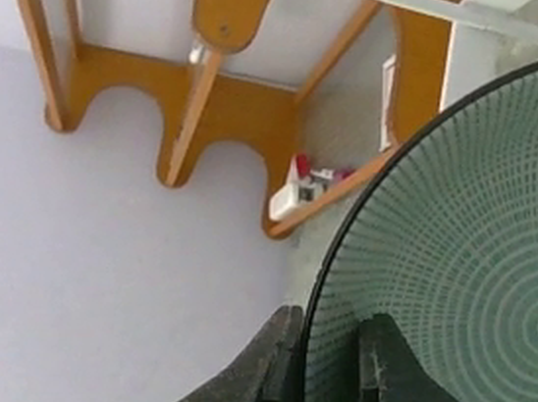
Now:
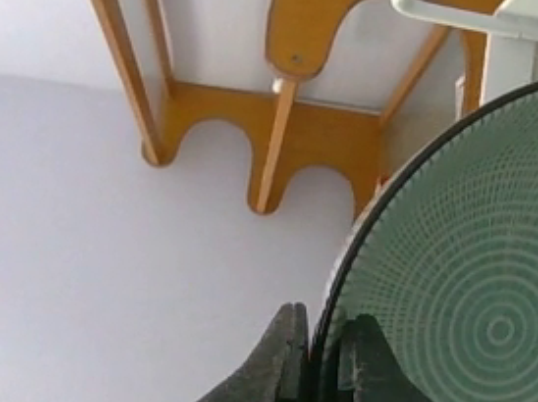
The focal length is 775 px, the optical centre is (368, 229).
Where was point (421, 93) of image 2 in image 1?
[342, 72]
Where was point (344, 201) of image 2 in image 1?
[257, 177]
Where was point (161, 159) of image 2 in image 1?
[66, 126]
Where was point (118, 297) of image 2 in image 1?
[14, 268]
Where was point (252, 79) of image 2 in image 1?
[167, 46]
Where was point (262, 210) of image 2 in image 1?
[171, 184]
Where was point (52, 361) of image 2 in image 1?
out of view
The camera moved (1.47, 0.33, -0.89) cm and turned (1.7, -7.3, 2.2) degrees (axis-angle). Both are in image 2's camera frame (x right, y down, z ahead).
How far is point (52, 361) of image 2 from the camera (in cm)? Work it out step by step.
Same point in image 1: out of view, so can't triangulate
Depth by eye ≈ 92.3 cm
